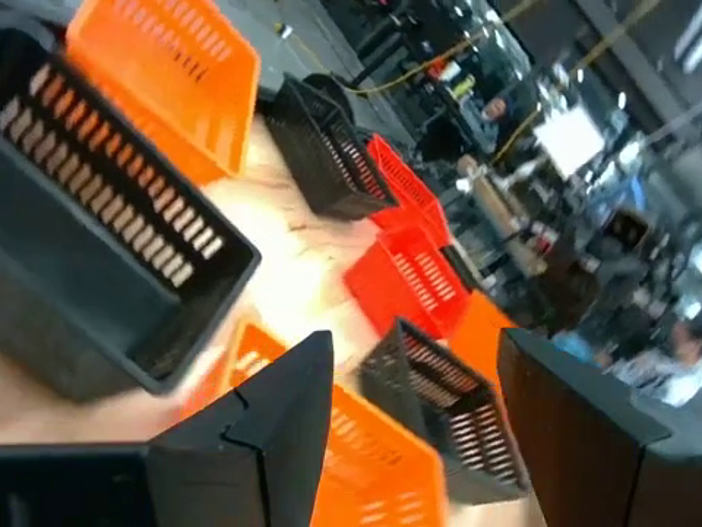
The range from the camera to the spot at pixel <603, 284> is 21 inches.
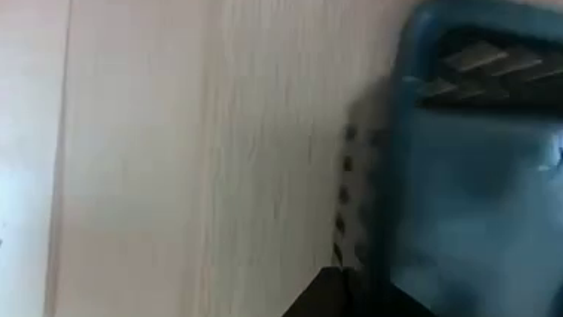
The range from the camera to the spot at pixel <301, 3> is 7 inches.
